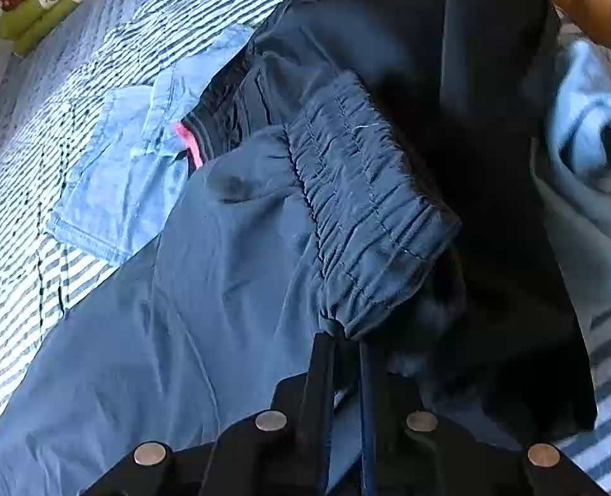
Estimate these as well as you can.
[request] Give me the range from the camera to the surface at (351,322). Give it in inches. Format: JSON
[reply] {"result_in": 4.6}
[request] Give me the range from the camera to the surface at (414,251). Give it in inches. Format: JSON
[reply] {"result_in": 4.3}
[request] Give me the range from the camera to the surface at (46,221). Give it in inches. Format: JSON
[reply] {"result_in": 19.3}
